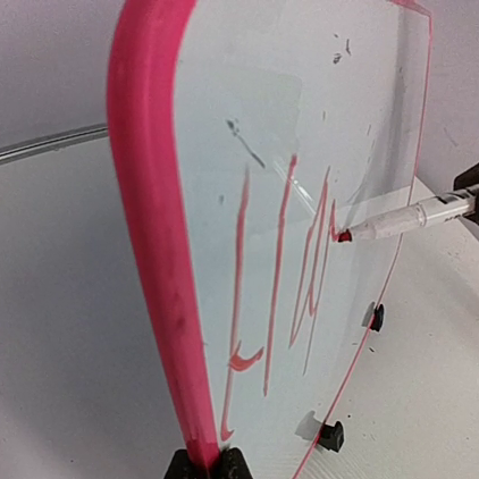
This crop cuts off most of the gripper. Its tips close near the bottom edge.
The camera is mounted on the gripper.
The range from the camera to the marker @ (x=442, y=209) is 12.1 cm.
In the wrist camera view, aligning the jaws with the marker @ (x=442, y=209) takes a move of 8.2 cm right and 5.3 cm up.
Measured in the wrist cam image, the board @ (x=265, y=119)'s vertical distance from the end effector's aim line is 8.3 cm up.
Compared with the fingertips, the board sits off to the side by 0.8 cm right.
